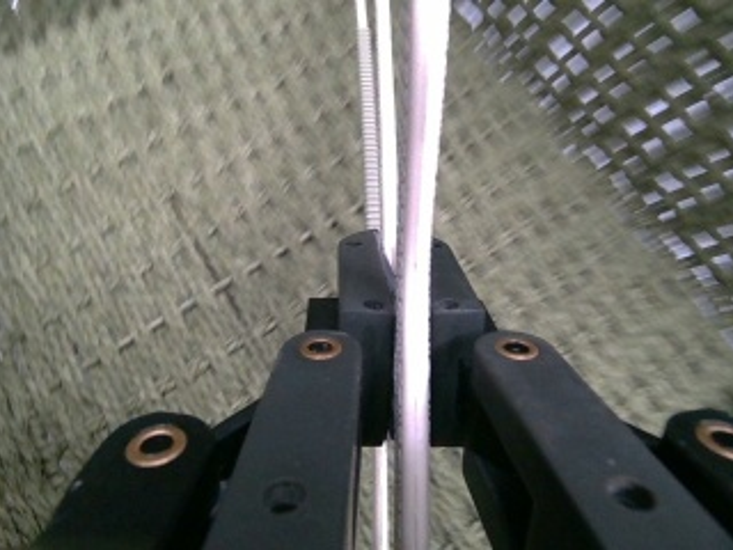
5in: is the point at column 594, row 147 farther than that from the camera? yes
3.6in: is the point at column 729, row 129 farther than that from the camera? yes
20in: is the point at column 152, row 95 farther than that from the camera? no
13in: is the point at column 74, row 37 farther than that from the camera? no
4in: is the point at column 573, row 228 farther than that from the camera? yes
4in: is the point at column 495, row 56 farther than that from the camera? yes
